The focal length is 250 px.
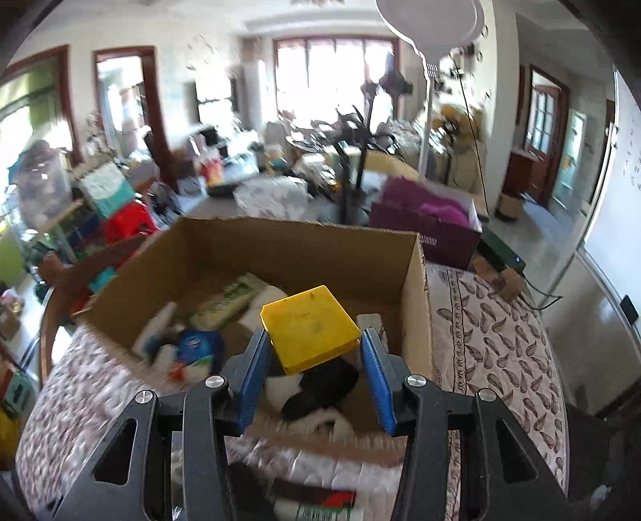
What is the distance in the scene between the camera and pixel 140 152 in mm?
2475

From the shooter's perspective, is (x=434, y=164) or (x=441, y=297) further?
(x=434, y=164)

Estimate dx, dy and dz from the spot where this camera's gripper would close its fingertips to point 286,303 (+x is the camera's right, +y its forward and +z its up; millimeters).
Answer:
(-16, 8, 18)

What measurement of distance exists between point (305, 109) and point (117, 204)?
12.491 ft

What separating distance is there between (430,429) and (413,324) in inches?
6.83

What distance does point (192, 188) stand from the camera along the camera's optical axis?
2.592 m

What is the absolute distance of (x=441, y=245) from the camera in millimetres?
381

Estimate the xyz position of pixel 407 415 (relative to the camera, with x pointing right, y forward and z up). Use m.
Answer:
(0.029, 0.063, -0.045)

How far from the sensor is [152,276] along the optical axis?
0.282 metres

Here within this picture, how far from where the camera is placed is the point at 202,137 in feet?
8.539

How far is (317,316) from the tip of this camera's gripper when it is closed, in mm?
12

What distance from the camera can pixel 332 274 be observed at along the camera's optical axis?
321 millimetres

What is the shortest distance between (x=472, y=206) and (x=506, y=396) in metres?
0.364

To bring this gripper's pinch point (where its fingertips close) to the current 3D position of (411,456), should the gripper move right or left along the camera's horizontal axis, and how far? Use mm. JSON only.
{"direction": "right", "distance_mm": 24}

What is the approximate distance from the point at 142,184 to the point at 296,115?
112.17 inches

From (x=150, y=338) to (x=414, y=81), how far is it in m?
4.713

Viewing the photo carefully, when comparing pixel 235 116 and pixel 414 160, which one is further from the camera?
pixel 235 116

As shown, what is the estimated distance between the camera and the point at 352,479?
173 mm

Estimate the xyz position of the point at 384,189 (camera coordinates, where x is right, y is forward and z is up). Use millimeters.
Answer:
(143, 458, 163)

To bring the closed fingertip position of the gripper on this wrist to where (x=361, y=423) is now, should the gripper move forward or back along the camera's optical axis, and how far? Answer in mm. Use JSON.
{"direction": "forward", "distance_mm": 82}

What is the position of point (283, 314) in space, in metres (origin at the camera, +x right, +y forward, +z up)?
(-0.016, 0.131, -0.023)

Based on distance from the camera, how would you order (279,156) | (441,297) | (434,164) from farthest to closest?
(434,164) > (279,156) > (441,297)

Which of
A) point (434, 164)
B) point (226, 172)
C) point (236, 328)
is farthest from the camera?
point (226, 172)

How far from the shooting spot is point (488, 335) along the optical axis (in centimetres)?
28.1

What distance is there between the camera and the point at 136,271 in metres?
0.254

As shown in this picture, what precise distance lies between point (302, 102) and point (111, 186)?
149.54 inches

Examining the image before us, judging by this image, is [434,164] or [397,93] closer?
[397,93]
